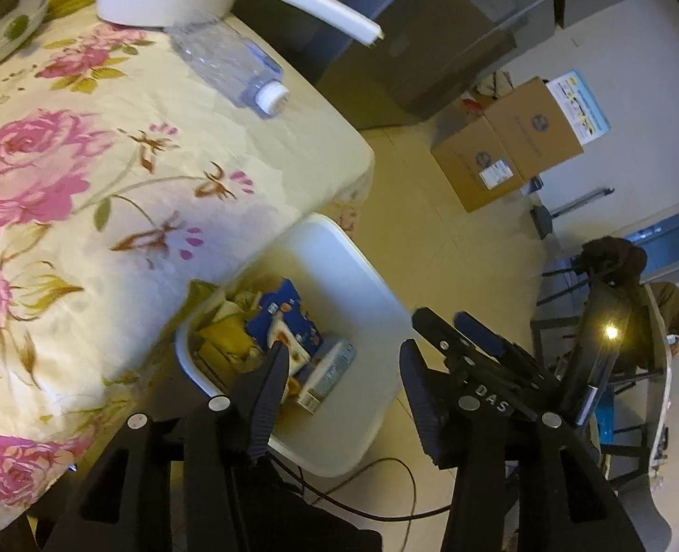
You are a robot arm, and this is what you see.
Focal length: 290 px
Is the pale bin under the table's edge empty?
No, it holds several items, including a blue package and some yellow ones.
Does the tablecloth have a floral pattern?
Yes, it is printed with pink flowers on a cream background.
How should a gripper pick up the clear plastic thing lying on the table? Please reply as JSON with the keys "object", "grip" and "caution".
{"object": "clear plastic bottle", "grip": "close the fingers gently across the sides of its body", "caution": "avoid squeezing hard, since thin plastic can crumple, and keep it from rolling off the table"}
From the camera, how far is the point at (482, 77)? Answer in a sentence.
From where the picture was taken, the point at (482, 77) is about 82.0 centimeters away.
